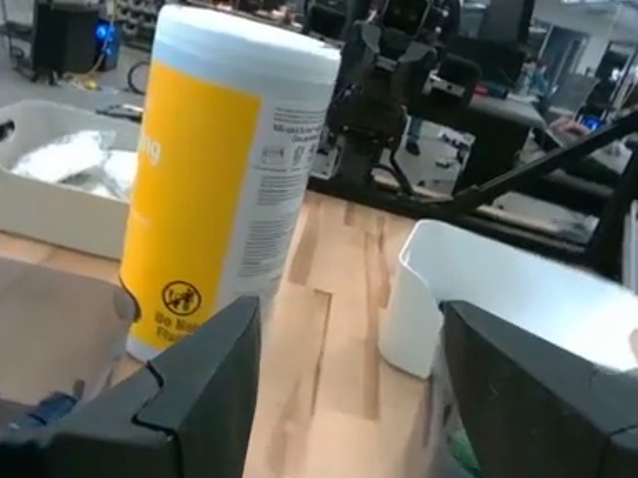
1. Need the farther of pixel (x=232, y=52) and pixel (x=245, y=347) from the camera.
pixel (x=232, y=52)
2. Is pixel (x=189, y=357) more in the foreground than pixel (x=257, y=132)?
Yep.
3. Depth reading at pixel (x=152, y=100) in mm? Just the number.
288
